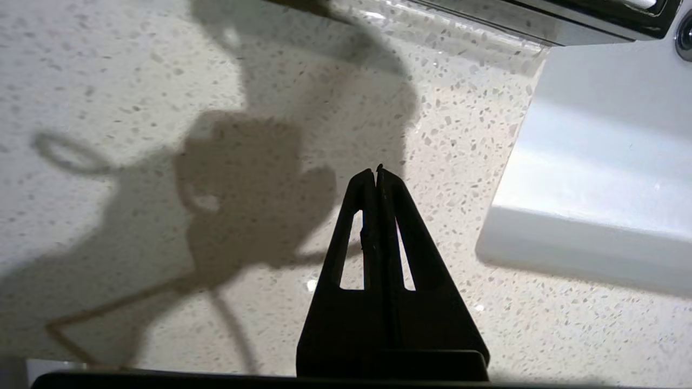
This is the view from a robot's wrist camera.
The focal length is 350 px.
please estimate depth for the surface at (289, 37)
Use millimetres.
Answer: 192 millimetres
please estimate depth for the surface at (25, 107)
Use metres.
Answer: 0.188 metres
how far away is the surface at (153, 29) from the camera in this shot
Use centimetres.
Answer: 18.3 centimetres
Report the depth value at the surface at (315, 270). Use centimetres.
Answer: 24.3 centimetres
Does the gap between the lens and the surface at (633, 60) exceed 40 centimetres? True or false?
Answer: false
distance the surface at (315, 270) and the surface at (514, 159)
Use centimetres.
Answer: 15.5 centimetres
